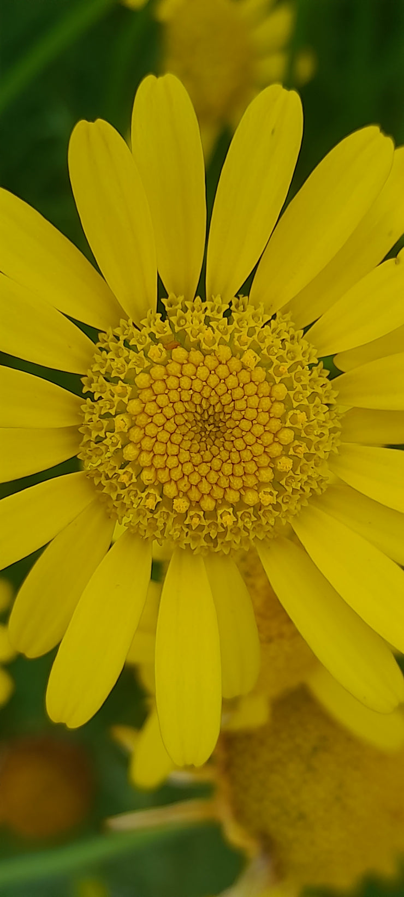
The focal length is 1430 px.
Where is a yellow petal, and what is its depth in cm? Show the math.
Position in the image: (171, 178)
Edge pixels: (159, 78), (186, 297)
Apparent size = √((186 − 159)² + (297 − 78)²) = 221 px
Real size ≈ 1.3 cm
Distance = focal length × real size / apparent size = 1430 × 1.3 / 221 = 8.4 cm
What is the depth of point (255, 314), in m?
0.09
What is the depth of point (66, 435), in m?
0.09
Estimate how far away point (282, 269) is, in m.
0.09
